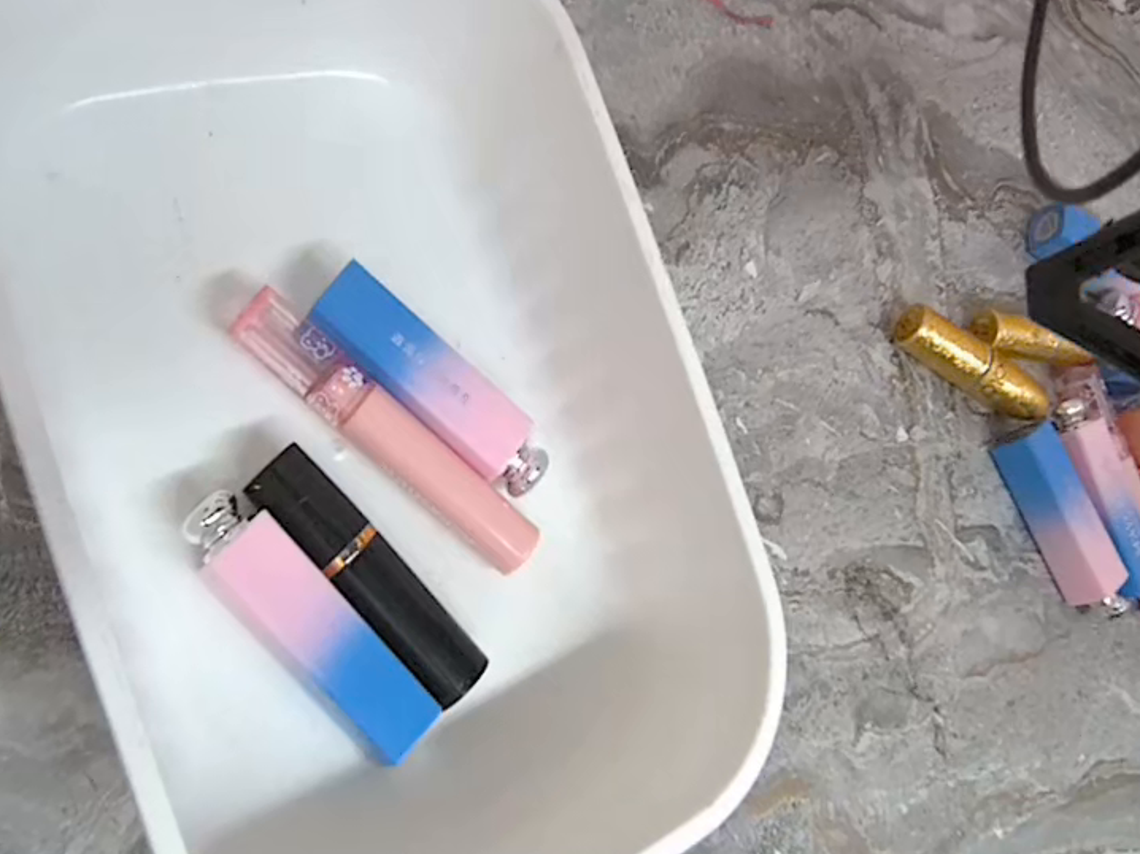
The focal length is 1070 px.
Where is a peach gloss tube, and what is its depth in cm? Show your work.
Pixel: (305, 361)
Edge pixels: (244, 306), (527, 557)
Apparent span = sqrt((527 - 244)**2 + (557 - 306)**2) = 378 px
True span ~ 10.2 cm
Depth = focal length * true span / apparent span = 1070 * 10.2 / 378 = 28.9 cm
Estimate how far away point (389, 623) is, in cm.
28.6
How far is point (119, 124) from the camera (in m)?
0.296
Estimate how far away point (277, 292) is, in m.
0.296
